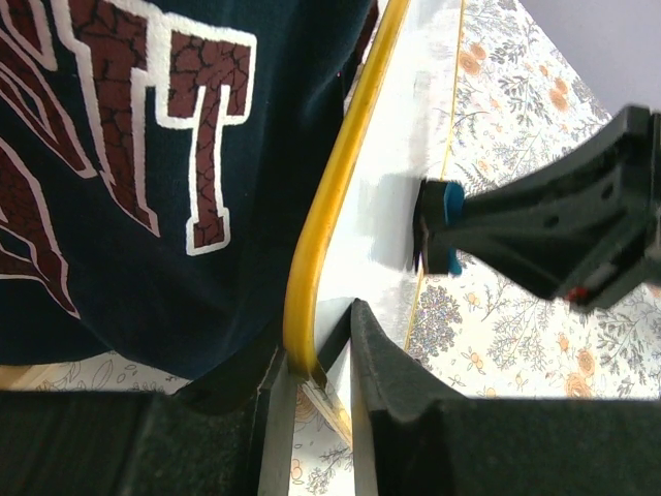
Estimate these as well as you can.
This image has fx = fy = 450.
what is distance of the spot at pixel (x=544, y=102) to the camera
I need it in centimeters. Around 65.6 cm.
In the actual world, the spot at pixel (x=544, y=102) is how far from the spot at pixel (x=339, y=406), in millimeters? Around 663 mm.
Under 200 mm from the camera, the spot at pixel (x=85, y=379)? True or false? False.
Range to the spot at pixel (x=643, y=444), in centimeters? Around 3.0 cm.
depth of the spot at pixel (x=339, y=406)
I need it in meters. Around 0.136 m.
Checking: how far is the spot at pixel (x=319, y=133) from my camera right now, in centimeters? Around 12.8 cm.
